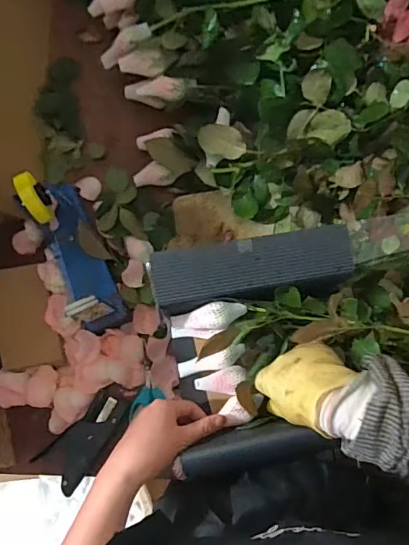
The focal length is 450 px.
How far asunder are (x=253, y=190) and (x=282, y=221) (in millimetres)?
58

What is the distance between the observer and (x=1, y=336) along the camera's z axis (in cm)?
66.1

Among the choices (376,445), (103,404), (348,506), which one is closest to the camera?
(376,445)

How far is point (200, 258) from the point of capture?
0.50 metres

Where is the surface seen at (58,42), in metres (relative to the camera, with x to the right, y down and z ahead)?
(-0.208, -0.319, 0.797)

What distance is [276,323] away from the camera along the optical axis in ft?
1.74

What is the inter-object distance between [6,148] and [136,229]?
0.684 ft

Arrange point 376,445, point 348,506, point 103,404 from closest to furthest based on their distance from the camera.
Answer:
point 376,445 → point 348,506 → point 103,404

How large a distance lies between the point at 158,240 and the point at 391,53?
0.40 meters

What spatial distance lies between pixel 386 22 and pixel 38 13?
1.582ft

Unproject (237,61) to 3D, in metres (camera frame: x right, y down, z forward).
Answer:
(0.050, -0.263, 0.681)

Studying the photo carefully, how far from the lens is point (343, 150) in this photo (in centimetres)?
67.4

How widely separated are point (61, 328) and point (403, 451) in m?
0.49

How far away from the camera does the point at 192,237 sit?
2.259ft

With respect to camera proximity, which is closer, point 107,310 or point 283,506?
point 283,506

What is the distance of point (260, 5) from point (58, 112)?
319 mm

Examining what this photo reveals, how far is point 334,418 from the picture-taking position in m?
0.38

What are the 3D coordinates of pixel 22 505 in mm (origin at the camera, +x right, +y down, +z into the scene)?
(-465, 604, 1105)

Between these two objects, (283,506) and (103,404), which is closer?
(283,506)

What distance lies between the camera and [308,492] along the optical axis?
0.43 metres

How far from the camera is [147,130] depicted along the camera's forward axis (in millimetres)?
730

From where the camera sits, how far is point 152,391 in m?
0.64
